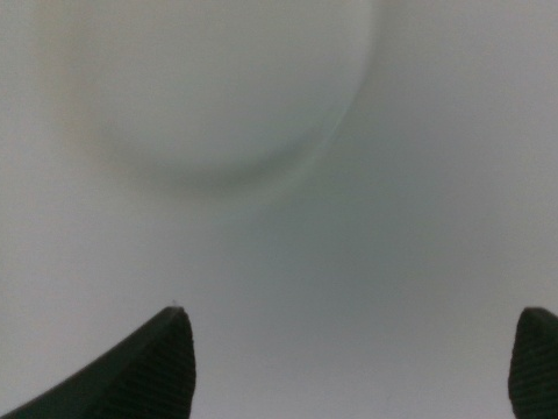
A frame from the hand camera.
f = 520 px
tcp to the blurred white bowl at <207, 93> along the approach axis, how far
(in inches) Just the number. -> 7.6
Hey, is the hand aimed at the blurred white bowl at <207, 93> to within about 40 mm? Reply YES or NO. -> NO
